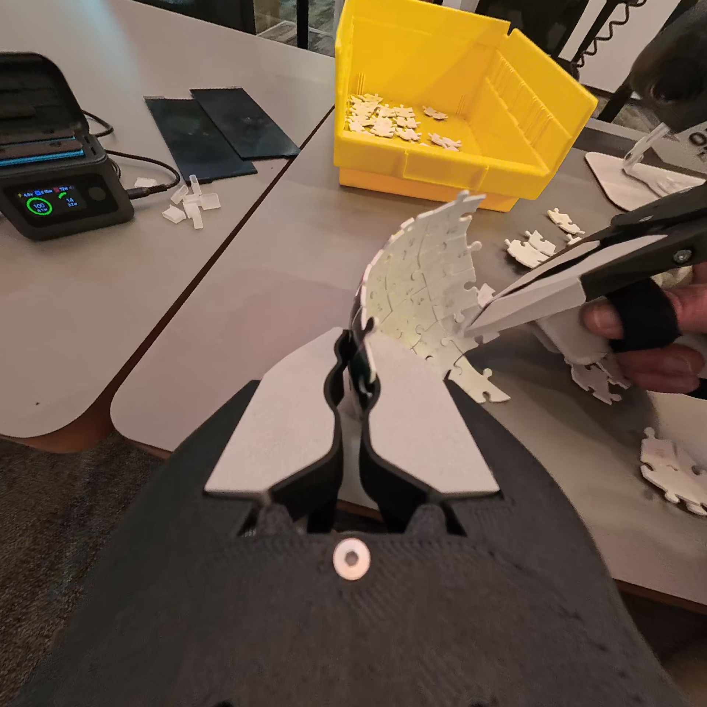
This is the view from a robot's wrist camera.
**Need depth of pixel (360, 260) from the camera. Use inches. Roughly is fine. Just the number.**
10

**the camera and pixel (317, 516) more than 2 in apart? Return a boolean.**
True

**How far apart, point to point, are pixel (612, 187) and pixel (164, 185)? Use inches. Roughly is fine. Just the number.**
21

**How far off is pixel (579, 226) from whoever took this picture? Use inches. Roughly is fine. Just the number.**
13

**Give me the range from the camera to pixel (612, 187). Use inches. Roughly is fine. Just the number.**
16

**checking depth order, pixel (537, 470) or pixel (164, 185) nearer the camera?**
pixel (537, 470)

